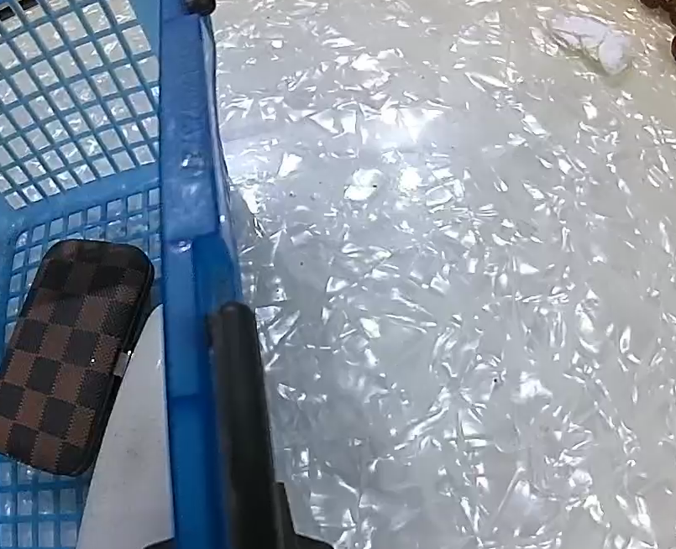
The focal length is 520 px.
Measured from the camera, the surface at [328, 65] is 0.296 m away.
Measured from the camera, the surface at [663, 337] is 0.202 m away.
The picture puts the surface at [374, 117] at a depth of 0.271 m.
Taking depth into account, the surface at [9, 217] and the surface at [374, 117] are 0.209 m apart.
